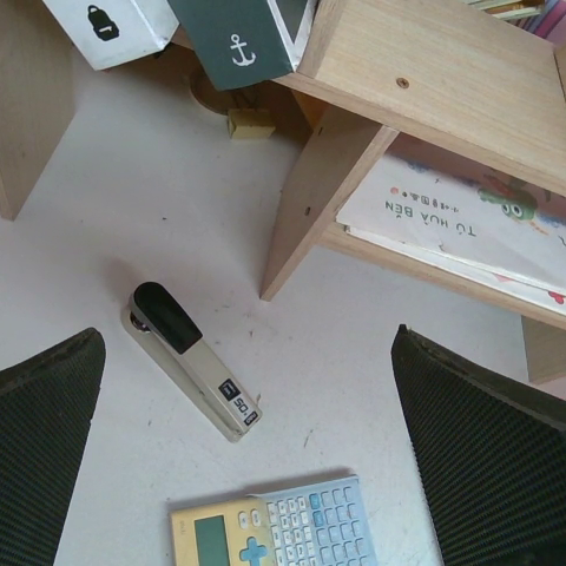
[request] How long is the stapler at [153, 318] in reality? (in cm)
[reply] ~14.2 centimetres.
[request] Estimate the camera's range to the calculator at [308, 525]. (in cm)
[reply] ~36.5 centimetres.
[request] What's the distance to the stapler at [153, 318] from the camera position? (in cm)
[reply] ~36.5 centimetres.
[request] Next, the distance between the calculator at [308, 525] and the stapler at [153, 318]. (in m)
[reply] ~0.204 metres.
